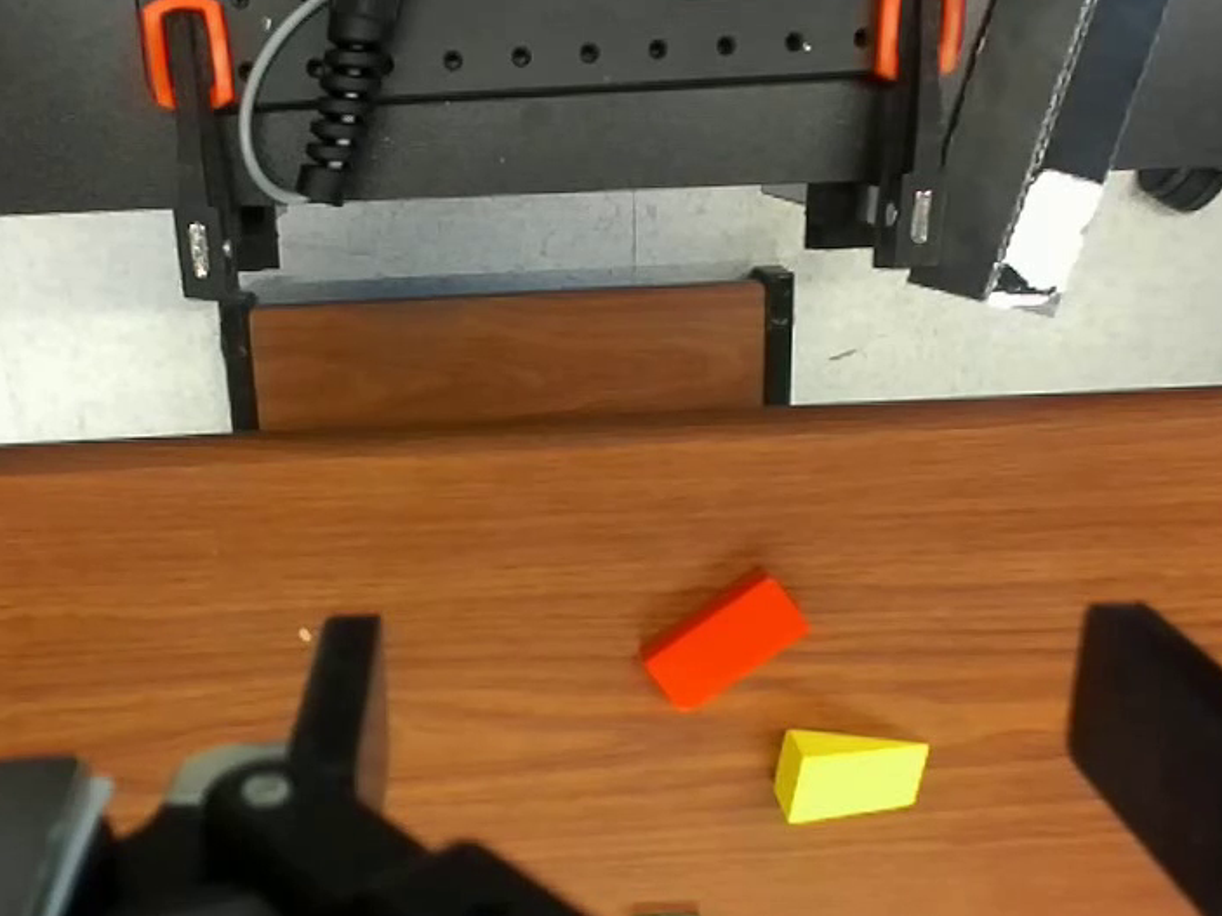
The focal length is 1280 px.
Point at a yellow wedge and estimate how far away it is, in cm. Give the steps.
Location: (852, 777)
Opposite edges: (774, 777), (922, 777)
Apparent size = 922 − 774 = 148 px
Actual size ≈ 6.2 cm
Depth = focal length × actual size / apparent size = 1280 × 6.2 / 148 = 53.6 cm
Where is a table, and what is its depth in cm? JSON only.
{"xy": [103, 583], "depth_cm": 49.9}
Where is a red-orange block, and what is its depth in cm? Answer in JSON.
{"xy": [727, 638], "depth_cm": 50.1}
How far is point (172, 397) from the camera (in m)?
1.29
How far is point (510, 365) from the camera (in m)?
1.13
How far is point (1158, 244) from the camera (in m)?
1.26
